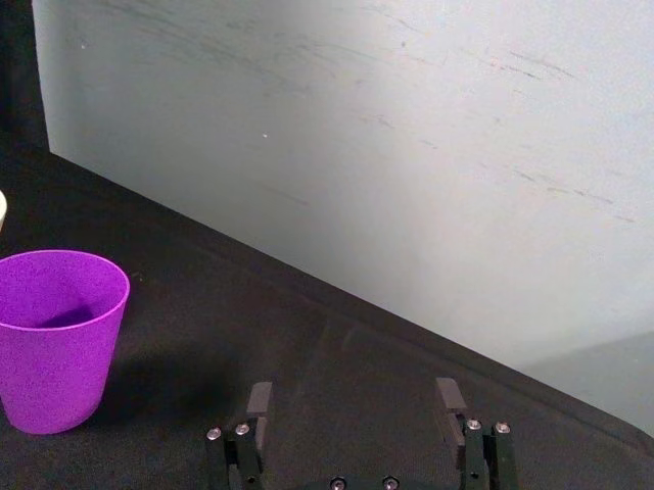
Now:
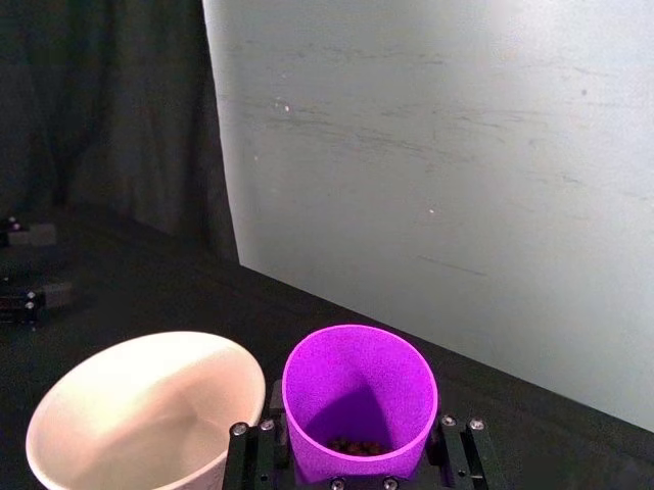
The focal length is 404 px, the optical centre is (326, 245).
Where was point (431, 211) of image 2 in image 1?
[265, 136]
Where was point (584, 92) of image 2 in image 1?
[403, 43]
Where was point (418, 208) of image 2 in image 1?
[253, 131]
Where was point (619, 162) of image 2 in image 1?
[421, 113]
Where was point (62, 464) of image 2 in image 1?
out of view
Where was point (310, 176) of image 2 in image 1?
[145, 79]
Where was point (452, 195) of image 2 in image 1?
[285, 122]
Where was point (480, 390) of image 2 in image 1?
[264, 277]
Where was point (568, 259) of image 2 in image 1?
[375, 195]
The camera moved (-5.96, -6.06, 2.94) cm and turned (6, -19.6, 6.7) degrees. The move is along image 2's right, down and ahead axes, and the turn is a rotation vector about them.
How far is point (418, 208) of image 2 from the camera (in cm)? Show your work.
Same point in image 1: (253, 131)
Lens distortion: small
Corrected for the turn = (253, 131) rotated by (-6, 19.6, -6.7) degrees = (382, 177)
Parallax in x = 382 − 418 = -36 px
Pixels from centre = 382 − 326 = 56 px
Depth = (focal length × move right − pixels from centre × move ahead) / parallax = (404 × (-5.96) − 56 × 2.94) / (-36) = (-2407.84 − 164.64) / (-36) = -2572.48 / (-36) = 71.5 cm
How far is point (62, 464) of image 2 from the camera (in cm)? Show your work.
Same point in image 1: out of view, so can't triangulate
Depth ≈ 23.2 cm
